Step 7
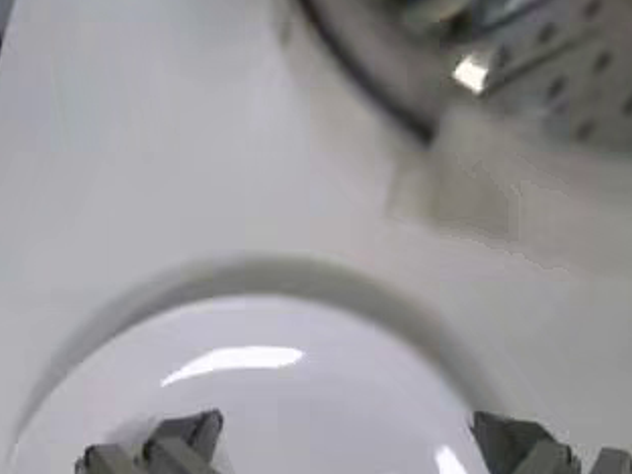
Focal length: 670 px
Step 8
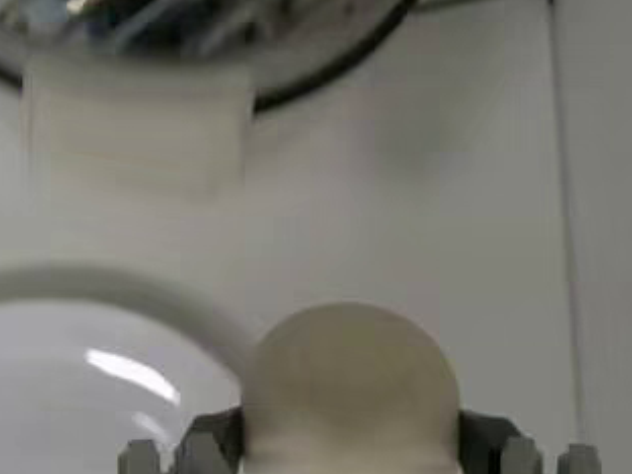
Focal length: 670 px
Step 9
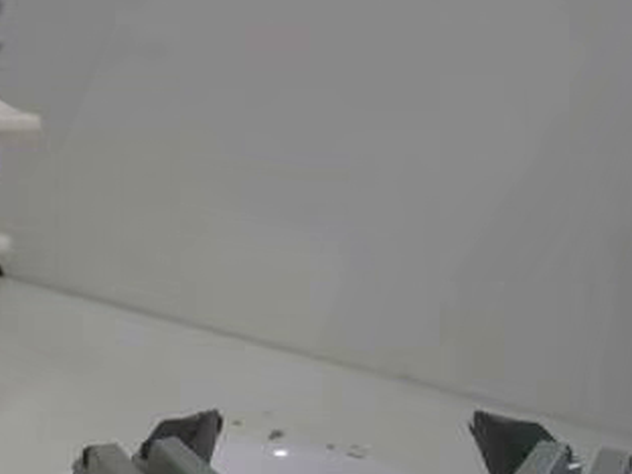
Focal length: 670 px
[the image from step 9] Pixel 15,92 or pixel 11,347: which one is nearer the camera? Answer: Pixel 11,347
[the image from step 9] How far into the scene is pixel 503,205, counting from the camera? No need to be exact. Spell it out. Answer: Fifty-four centimetres
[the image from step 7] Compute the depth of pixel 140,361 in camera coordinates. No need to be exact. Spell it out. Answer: Forty centimetres
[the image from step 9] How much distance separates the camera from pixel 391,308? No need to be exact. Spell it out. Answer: Fifty-eight centimetres
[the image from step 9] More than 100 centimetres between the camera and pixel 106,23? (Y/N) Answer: N
